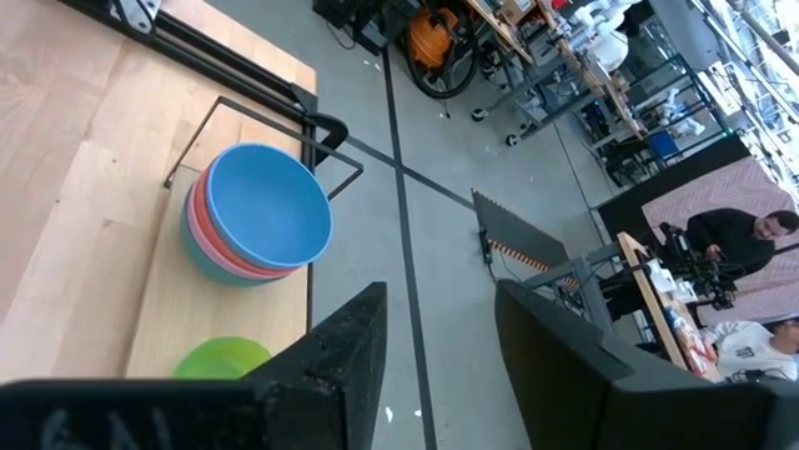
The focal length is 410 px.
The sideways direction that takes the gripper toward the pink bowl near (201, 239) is left.
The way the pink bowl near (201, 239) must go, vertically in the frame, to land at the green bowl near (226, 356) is down.
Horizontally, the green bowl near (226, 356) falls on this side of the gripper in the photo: left
